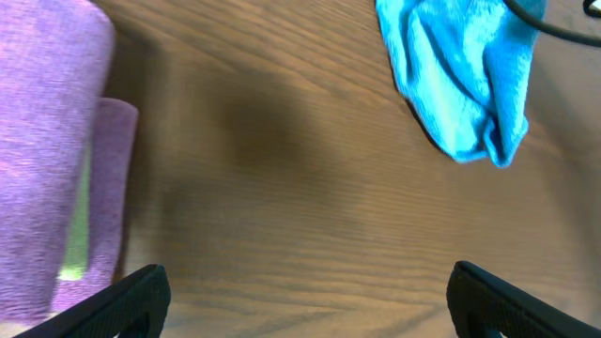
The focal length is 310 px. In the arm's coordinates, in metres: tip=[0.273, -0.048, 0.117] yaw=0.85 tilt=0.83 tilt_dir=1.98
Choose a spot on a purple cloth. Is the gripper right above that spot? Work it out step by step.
Purple cloth: pixel (57, 34)
Going straight down, the gripper lands at: (221, 264)
Error right in the image ≈ -0.085 m
Error up in the image ≈ 0.084 m
Image right, in the arm's axes = (cos(yaw), sin(yaw)) = (cos(0.85), sin(0.85)) = (0.660, 0.751)
Image up, in the arm's axes = (-sin(yaw), cos(yaw)) = (-0.751, 0.660)
Move = error right * image right + error up * image up = -0.085 * (0.660, 0.751) + 0.084 * (-0.751, 0.660) = (-0.119, -0.008) m
New position = tip + move = (0.273, -0.048) + (-0.119, -0.008) = (0.154, -0.056) m
Distance to move = sqrt((-0.119)^2 + (-0.008)^2) = 0.119 m
Lined up (within 0.02 m)? 0.119 >= 0.02, so no
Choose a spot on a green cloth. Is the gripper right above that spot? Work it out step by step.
Green cloth: pixel (73, 268)
Going straight down, the gripper lands at: (221, 264)
Error right in the image ≈ -0.076 m
Error up in the image ≈ 0.000 m
Image right, in the arm's axes = (cos(yaw), sin(yaw)) = (cos(0.85), sin(0.85)) = (0.660, 0.751)
Image up, in the arm's axes = (-sin(yaw), cos(yaw)) = (-0.751, 0.660)
Move = error right * image right + error up * image up = -0.076 * (0.660, 0.751) + 0.000 * (-0.751, 0.660) = (-0.050, -0.057) m
New position = tip + move = (0.273, -0.048) + (-0.050, -0.057) = (0.223, -0.105) m
Distance to move = sqrt((-0.050)^2 + (-0.057)^2) = 0.076 m
Lined up (within 0.02 m)? 0.076 >= 0.02, so no
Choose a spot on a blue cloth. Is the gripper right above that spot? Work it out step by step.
Blue cloth: pixel (460, 42)
Going straight down, the gripper lands at: (221, 264)
Error right in the image ≈ 0.220 m
Error up in the image ≈ 0.222 m
Image right, in the arm's axes = (cos(yaw), sin(yaw)) = (cos(0.85), sin(0.85)) = (0.660, 0.751)
Image up, in the arm's axes = (-sin(yaw), cos(yaw)) = (-0.751, 0.660)
Move = error right * image right + error up * image up = 0.220 * (0.660, 0.751) + 0.222 * (-0.751, 0.660) = (-0.022, 0.312) m
New position = tip + move = (0.273, -0.048) + (-0.022, 0.312) = (0.251, 0.264) m
Distance to move = sqrt((-0.022)^2 + 0.312^2) = 0.313 m
Lined up (within 0.02 m)? 0.313 >= 0.02, so no
